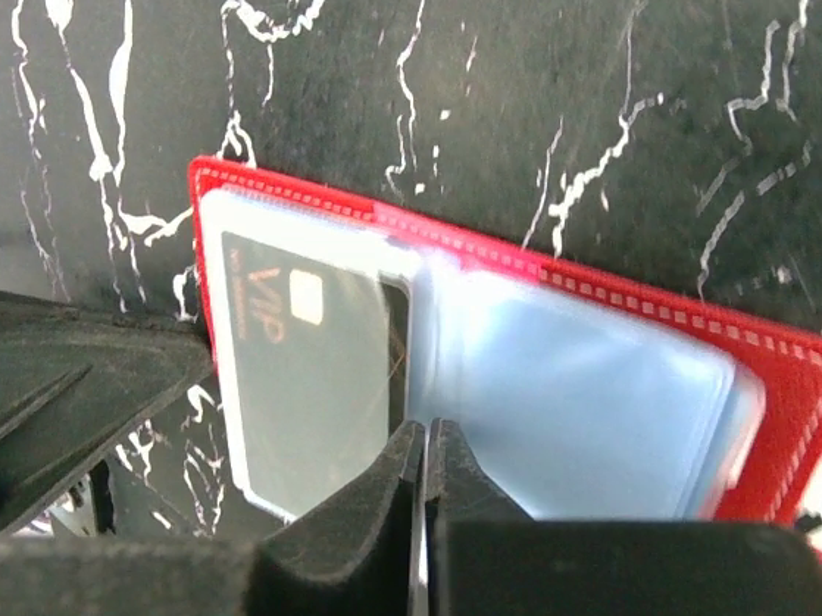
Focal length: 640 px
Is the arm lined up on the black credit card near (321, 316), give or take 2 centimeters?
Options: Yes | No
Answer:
No
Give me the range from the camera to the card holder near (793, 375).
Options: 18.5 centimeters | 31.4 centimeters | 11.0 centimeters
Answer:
11.0 centimeters
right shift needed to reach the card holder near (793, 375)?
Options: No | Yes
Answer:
Yes
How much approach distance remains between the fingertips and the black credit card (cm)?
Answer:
2.0 centimeters
